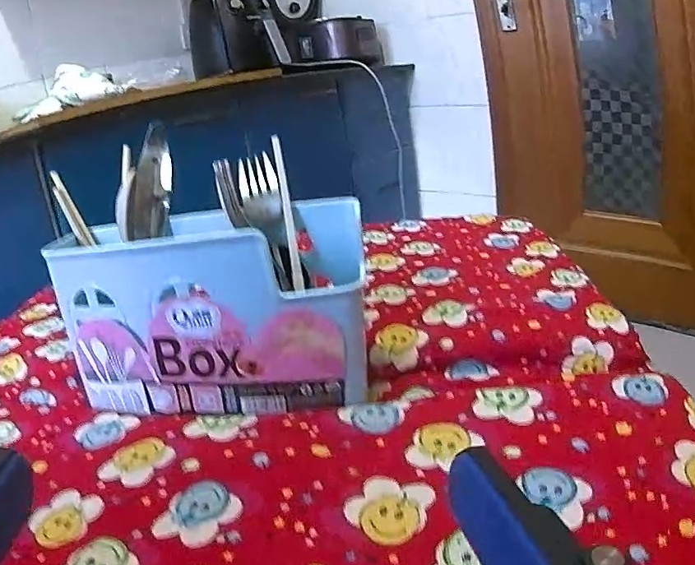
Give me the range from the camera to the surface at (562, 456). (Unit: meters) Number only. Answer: 0.222
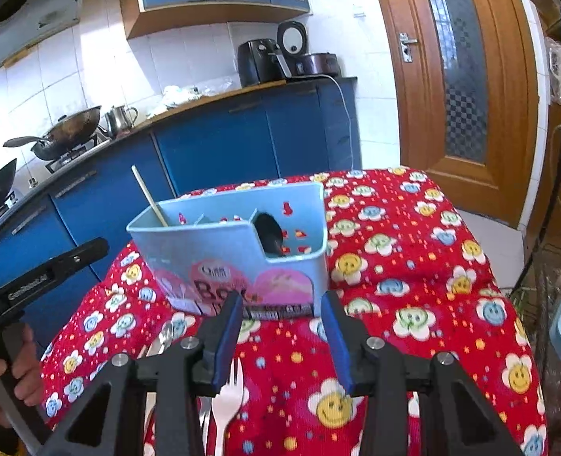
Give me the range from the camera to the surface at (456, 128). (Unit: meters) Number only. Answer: 0.996
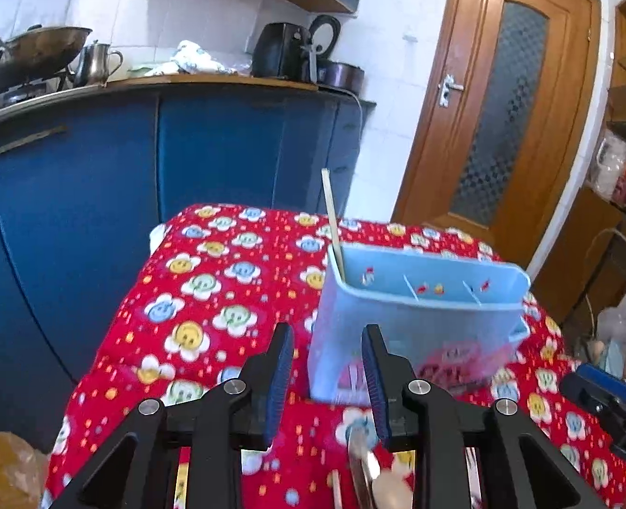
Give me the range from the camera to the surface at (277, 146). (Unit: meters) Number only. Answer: 0.919
